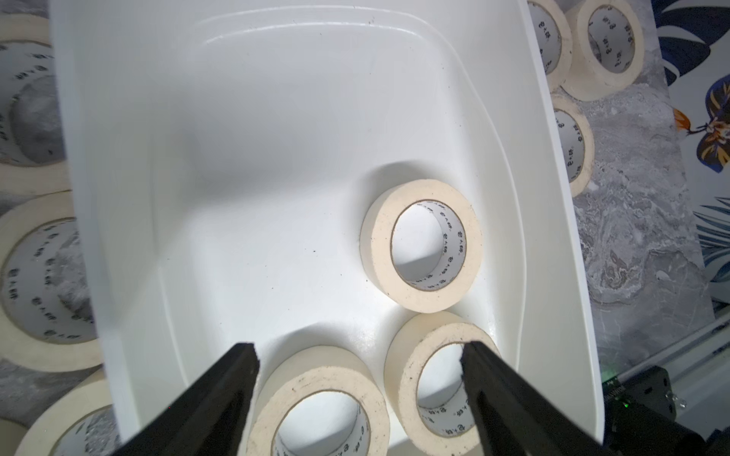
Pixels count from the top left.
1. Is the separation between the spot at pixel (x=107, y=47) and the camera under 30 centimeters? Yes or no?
yes
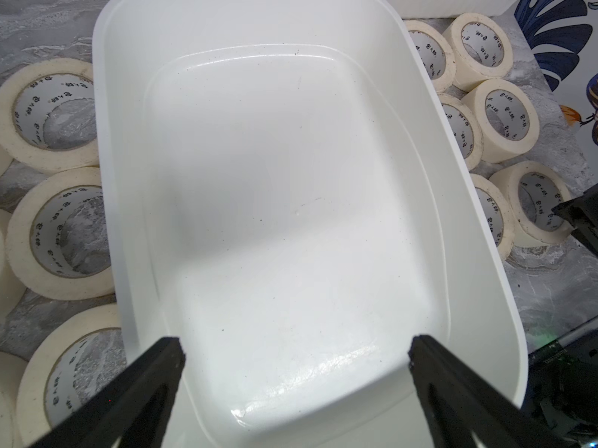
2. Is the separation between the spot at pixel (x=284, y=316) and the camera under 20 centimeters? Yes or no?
no
